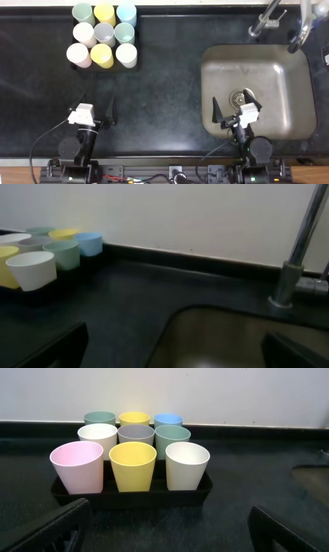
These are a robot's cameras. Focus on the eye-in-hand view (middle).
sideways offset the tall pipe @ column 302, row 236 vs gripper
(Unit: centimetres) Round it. About 24 centimetres right, I think.
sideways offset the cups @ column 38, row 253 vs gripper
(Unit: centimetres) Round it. About 30 centimetres left, I think.
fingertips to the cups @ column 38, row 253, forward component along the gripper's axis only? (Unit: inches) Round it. Around 11 inches to go.
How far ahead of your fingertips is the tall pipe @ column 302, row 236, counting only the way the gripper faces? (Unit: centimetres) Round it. Close to 26 centimetres.
